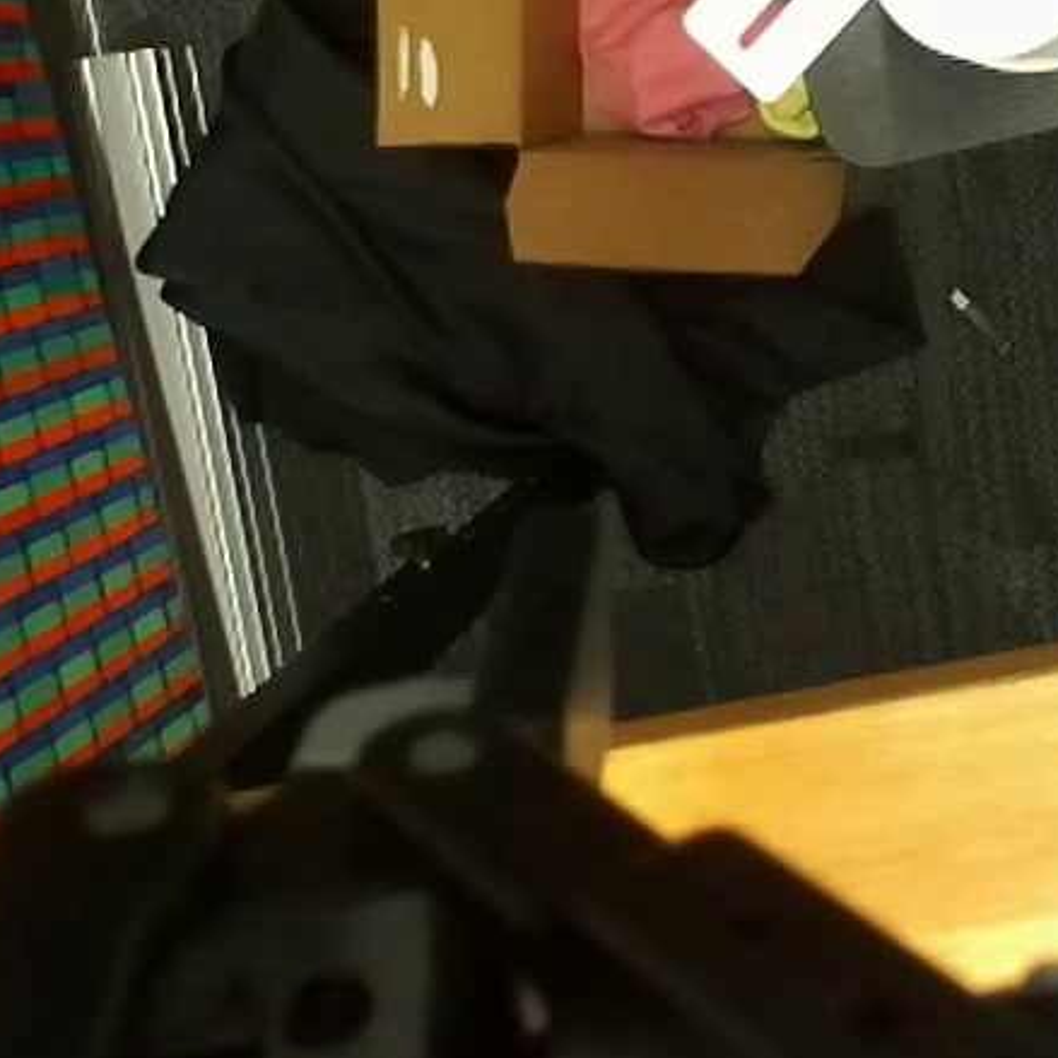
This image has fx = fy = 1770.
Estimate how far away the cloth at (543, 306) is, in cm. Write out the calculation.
Physical size ≈ 48.4 cm
Endpoints: (198, 150), (776, 411)
Apparent size = sqrt((776 - 198)^2 + (411 - 150)^2) = 634 px
Depth = focal length * physical size / apparent size = 1770 * 48.4 / 634 = 135.1 cm
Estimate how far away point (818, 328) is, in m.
1.36
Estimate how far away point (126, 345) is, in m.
1.37
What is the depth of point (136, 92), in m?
1.40
